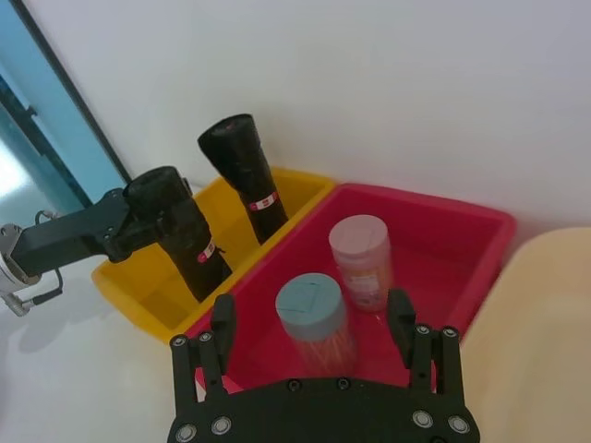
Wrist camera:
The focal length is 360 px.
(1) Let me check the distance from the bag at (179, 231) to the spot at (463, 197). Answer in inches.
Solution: It comes to 10.0in.
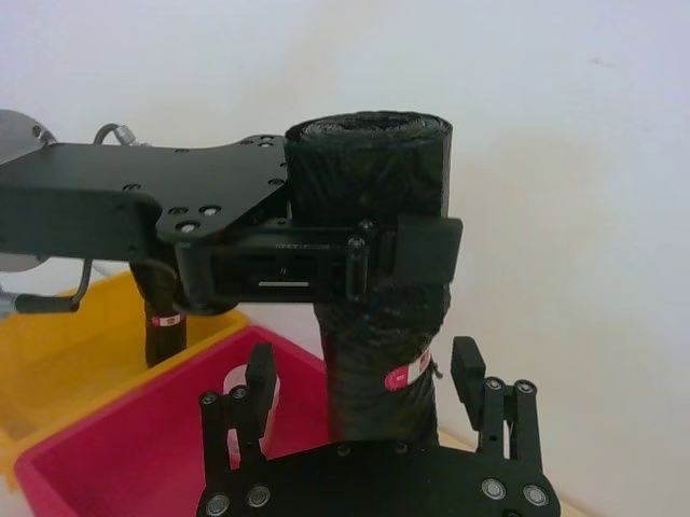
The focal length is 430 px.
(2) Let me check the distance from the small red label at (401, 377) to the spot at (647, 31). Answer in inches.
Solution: It comes to 9.7in.
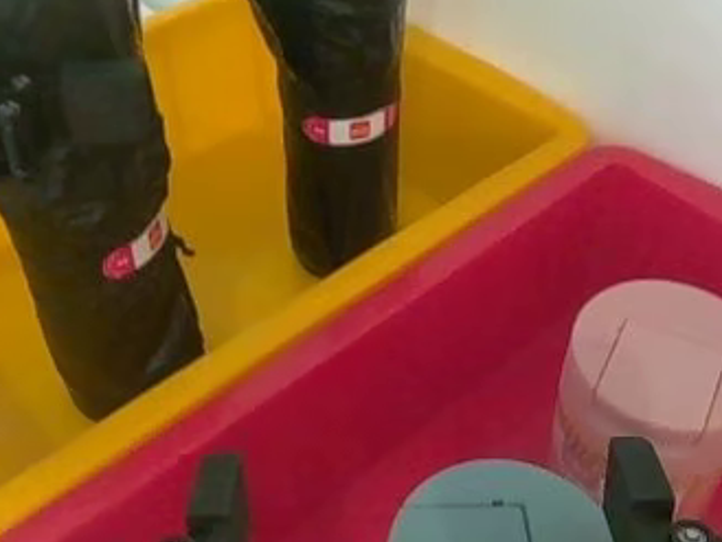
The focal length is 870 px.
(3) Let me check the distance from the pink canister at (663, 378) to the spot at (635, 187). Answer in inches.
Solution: It comes to 3.8in.
